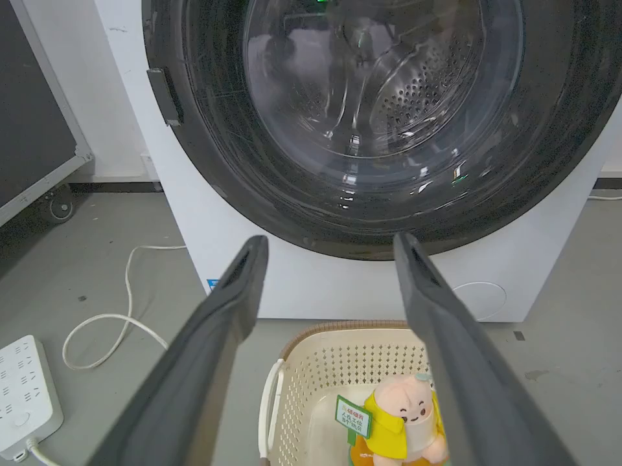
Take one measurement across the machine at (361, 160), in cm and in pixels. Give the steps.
Actual size ~ 59.1 cm
Opposite edges: (153, 160), (604, 160)
Size in the image = 604 - 153 = 451 px
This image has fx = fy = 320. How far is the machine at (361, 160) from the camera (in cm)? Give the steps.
Depth = focal length * actual size / size in the image = 320 * 59.1 / 451 = 41.9 cm
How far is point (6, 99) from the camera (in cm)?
76.6
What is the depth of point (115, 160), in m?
1.06
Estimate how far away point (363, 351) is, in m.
0.49
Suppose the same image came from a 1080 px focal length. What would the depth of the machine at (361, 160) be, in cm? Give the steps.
Depth = focal length * actual size / size in the image = 1080 * 59.1 / 451 = 141.5 cm
